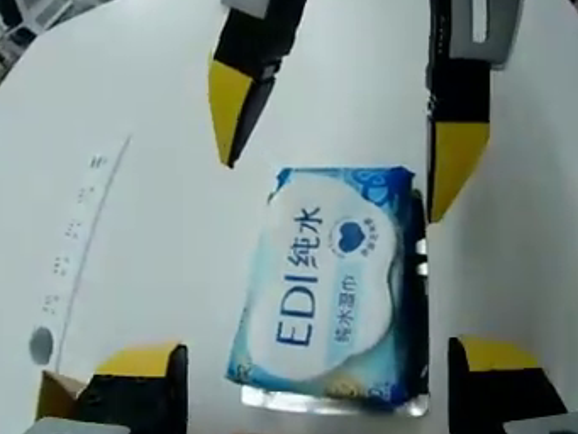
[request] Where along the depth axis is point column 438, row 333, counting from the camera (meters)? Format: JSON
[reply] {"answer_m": 0.209}
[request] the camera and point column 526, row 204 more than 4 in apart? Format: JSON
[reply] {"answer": true}
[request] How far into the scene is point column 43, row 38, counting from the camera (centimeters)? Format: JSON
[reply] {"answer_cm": 69.8}
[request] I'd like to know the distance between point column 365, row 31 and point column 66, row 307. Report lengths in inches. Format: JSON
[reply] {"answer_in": 16.8}
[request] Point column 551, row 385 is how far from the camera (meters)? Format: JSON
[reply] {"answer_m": 0.065}
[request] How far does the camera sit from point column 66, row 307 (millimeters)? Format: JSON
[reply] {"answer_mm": 286}
